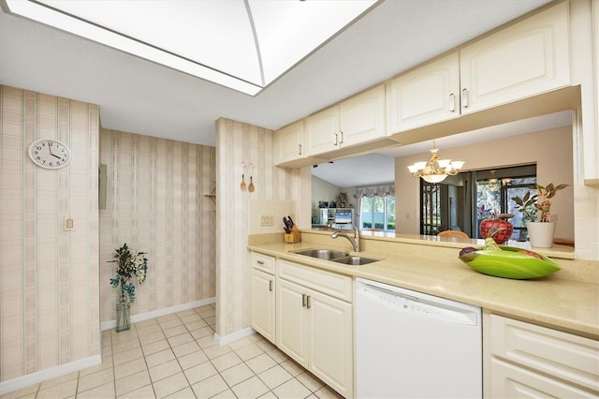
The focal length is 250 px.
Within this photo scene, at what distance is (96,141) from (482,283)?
9.35 ft

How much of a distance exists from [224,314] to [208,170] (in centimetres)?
192

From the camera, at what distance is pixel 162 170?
3070mm

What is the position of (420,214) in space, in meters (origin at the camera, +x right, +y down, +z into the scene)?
(2.32, 0.30, 4.74)

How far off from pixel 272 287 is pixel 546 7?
2.31 meters

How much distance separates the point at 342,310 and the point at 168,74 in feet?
6.13

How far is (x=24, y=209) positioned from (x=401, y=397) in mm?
2706

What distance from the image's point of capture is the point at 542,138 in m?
3.35

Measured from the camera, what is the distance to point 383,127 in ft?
5.48

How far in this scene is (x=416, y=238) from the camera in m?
1.92

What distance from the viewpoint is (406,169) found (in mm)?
4898

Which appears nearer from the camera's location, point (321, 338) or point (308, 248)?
point (321, 338)

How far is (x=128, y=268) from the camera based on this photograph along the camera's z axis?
8.83ft

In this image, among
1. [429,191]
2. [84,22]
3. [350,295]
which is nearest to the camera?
[84,22]

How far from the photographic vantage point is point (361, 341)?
141 cm

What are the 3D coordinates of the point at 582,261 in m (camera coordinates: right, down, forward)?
(1.35, 0.30, 1.18)

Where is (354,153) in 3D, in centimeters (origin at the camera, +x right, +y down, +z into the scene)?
(48, -41, 219)

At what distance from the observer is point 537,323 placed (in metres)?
0.87

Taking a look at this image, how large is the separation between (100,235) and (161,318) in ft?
3.81

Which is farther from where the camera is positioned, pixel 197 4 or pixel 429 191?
pixel 429 191

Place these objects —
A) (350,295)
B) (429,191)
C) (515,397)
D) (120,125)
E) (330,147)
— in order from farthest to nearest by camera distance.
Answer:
(429,191) > (120,125) > (330,147) > (350,295) > (515,397)

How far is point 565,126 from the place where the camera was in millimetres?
3172

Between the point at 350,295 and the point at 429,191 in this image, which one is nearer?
the point at 350,295
